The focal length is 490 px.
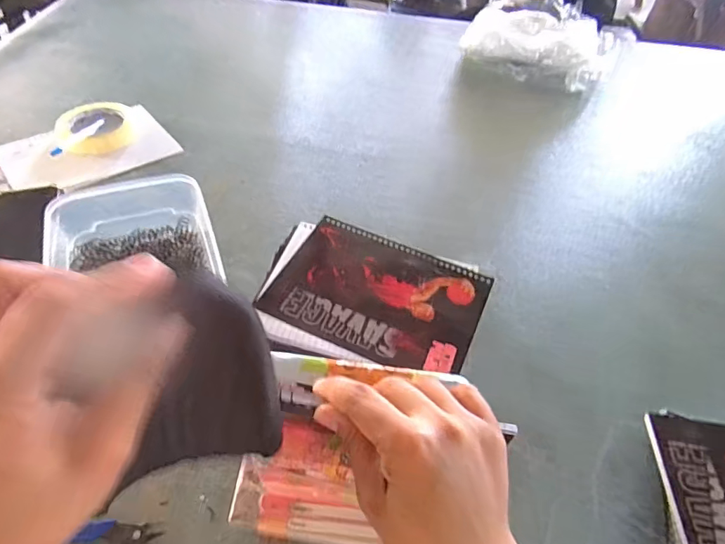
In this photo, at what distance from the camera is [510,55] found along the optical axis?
934 millimetres

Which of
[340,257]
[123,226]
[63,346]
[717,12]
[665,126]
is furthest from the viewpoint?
[717,12]

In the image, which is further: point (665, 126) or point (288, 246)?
point (665, 126)

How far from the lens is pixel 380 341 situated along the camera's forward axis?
1.444 feet

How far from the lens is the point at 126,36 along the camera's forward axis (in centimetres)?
97.9

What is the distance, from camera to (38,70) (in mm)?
819

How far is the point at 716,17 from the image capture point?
2.210m

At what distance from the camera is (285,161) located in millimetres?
710

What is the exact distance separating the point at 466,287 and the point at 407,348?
0.097 m

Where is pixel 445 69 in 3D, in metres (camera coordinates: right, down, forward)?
(0.167, -0.406, 0.969)

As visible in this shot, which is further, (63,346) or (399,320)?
(399,320)

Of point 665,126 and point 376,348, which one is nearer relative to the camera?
point 376,348

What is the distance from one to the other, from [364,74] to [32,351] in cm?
89.6

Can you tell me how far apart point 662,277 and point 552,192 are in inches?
7.31

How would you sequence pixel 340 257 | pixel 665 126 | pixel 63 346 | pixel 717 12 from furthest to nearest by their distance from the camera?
pixel 717 12 > pixel 665 126 > pixel 340 257 > pixel 63 346

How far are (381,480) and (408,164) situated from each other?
0.560 metres

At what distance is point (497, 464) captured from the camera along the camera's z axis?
24.5 centimetres

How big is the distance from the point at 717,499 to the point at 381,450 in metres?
0.313

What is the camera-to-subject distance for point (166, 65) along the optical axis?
93.1cm

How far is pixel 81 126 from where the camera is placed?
706mm

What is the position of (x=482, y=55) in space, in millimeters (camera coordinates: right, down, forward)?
(235, -425, 952)

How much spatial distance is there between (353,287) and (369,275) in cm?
2.3

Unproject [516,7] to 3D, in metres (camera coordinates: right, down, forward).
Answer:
(0.345, -0.591, 1.082)
